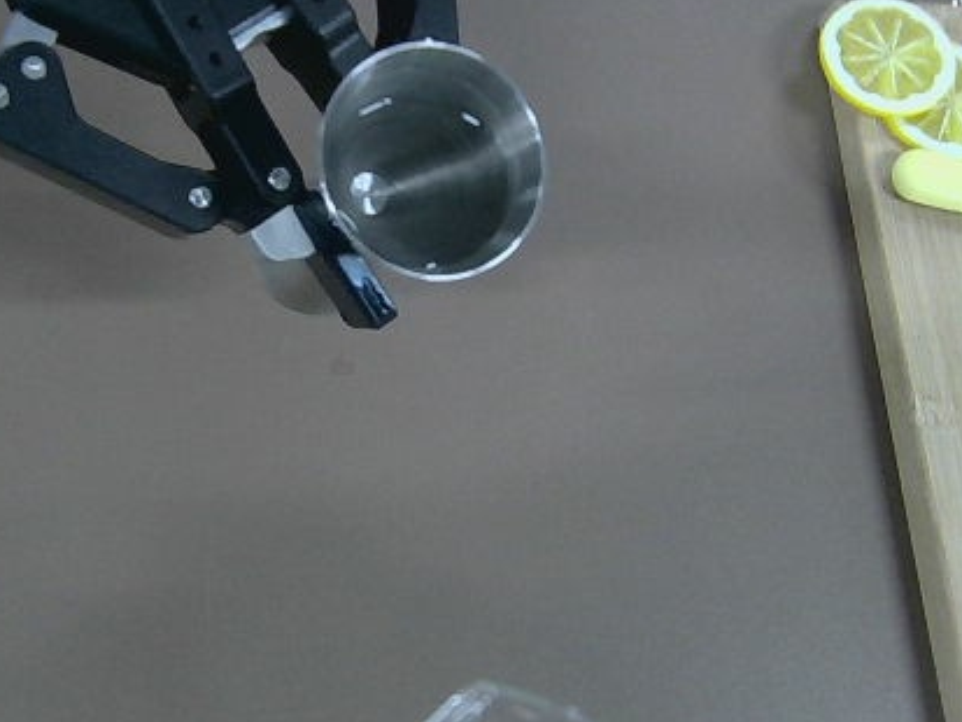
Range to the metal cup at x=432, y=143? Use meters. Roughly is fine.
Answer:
0.24
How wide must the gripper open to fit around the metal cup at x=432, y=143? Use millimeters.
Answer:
46
